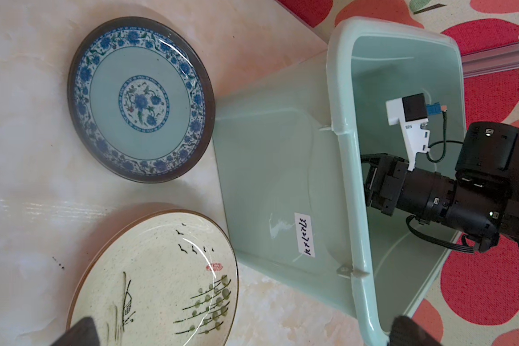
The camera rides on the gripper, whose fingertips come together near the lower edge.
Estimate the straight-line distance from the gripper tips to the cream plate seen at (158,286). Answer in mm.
249 millimetres.

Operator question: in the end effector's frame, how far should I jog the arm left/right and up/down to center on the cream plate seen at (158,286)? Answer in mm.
Left by 89 millimetres, then down by 164 millimetres.

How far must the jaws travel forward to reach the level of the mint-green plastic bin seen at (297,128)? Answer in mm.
178 millimetres.

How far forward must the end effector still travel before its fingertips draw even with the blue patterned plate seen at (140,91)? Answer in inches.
9.4 inches.

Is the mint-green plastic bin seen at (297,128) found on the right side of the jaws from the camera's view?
Yes.

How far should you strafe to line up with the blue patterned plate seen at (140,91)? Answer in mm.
Left by 102 millimetres.

